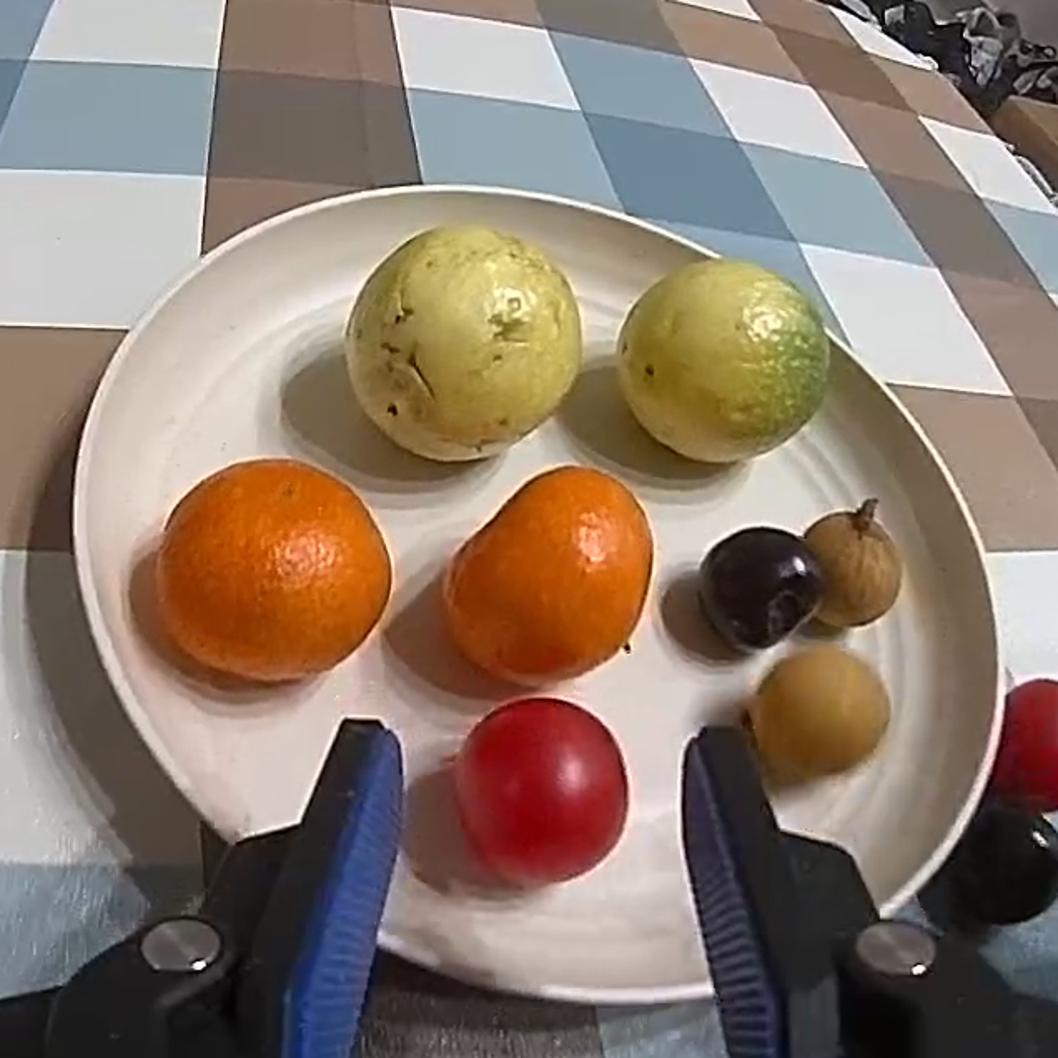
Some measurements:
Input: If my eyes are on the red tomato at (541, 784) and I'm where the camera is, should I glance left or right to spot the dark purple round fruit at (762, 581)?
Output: Right.
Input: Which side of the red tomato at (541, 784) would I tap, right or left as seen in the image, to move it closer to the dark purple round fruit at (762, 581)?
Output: Left.
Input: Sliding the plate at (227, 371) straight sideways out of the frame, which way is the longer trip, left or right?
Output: Right.
